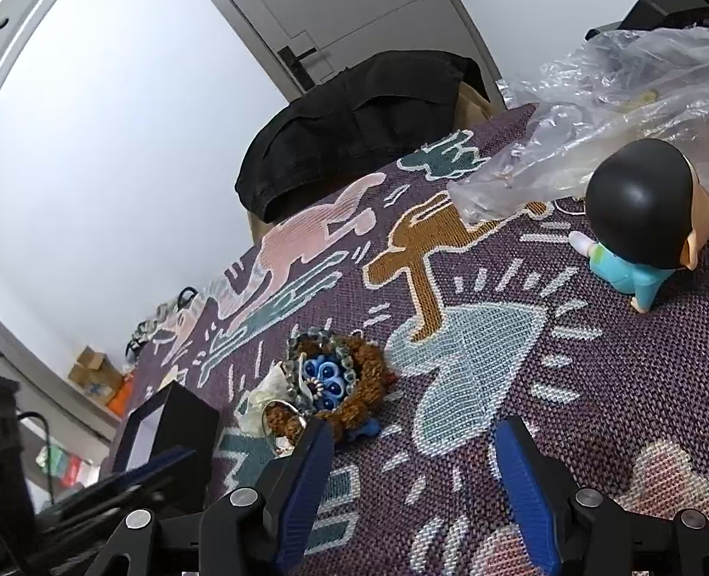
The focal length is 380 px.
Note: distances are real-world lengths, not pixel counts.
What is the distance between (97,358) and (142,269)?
2.940 ft

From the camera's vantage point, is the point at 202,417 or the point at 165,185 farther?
the point at 165,185

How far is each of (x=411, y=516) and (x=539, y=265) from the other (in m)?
0.179

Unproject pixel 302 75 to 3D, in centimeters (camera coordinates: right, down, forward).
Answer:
(-26.1, -94.0, 146.2)

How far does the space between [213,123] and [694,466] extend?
1876 mm

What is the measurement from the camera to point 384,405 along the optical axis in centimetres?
22.8

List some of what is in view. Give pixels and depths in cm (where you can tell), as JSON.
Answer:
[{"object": "cartoon figurine", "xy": [646, 221], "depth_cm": 12.0}, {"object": "clear plastic bag", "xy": [637, 94]}]

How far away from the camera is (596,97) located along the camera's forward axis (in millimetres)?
226

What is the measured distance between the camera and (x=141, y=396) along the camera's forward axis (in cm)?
53.6

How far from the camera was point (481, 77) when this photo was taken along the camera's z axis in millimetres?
646

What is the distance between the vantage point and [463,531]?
13.1 centimetres

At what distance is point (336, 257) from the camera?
1.391ft

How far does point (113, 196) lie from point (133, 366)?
979 mm

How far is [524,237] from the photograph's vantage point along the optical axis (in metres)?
0.261

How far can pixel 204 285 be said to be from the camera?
6.620ft

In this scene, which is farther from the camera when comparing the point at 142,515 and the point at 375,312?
the point at 375,312

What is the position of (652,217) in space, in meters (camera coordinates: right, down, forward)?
(0.121, -0.034, 0.118)

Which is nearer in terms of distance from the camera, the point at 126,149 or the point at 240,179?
the point at 240,179
